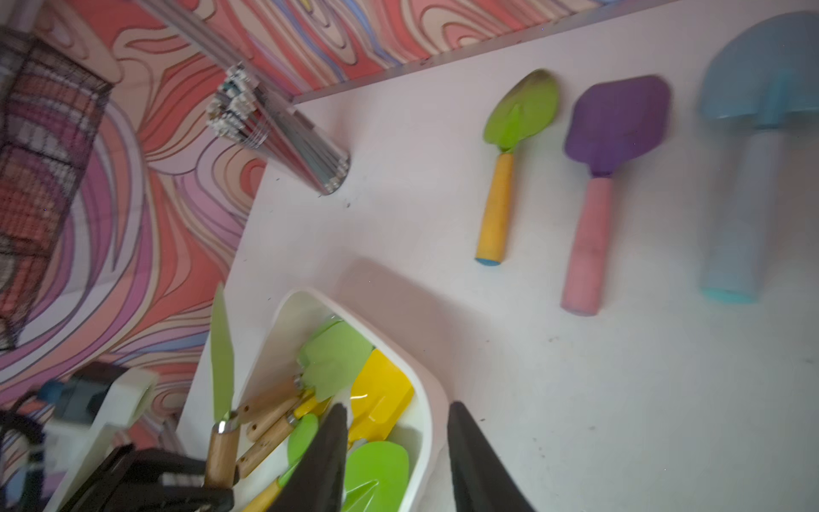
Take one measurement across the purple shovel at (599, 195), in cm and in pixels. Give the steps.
True size ≈ 20.2 cm
Endpoints: (570, 311), (629, 79)
Size in pixels = √((629 - 570)² + (311 - 79)²) = 239 px
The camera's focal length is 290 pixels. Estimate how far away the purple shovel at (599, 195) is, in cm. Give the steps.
Depth = focal length · true size / size in pixels = 290 · 20.2 / 239 = 24.5 cm
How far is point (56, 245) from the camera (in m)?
0.467
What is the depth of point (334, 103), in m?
0.549
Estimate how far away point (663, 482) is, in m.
0.188
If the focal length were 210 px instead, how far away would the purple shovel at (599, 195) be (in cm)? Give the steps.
Depth = focal length · true size / size in pixels = 210 · 20.2 / 239 = 17.7 cm
